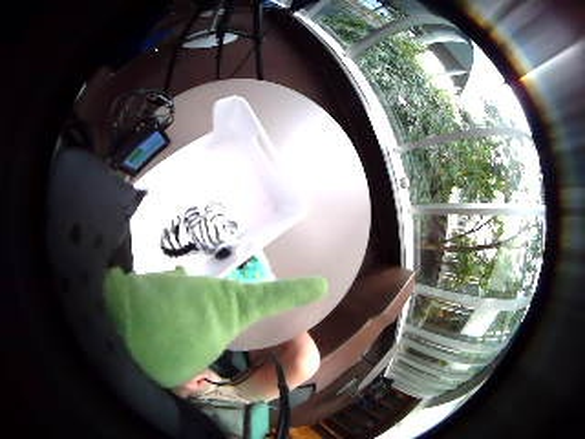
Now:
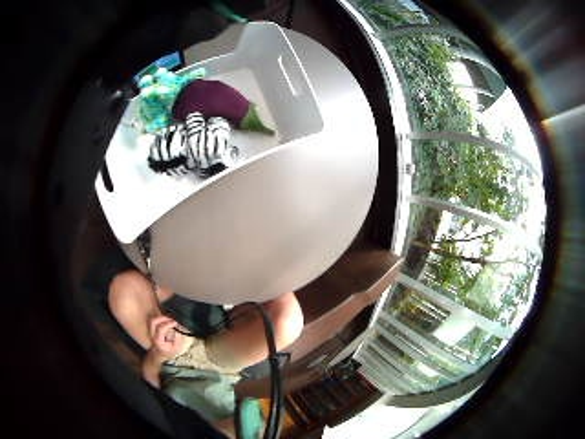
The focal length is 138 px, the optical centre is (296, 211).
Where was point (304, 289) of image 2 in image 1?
[318, 326]
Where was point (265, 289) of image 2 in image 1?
[281, 333]
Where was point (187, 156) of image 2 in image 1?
[195, 243]
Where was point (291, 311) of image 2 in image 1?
[306, 350]
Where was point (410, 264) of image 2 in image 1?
[426, 270]
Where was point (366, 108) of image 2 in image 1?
[348, 147]
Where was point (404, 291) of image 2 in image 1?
[426, 299]
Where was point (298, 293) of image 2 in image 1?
[314, 330]
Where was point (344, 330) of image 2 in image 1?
[370, 351]
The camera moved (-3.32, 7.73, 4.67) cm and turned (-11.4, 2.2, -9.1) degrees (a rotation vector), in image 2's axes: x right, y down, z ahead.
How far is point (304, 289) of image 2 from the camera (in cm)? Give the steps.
Same point in image 1: (318, 326)
Lens distortion: too large to triangulate
Depth by eye ≈ 91.8 cm
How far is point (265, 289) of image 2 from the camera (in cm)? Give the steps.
Same point in image 1: (281, 333)
Lens distortion: too large to triangulate
Depth by eye ≈ 39.9 cm
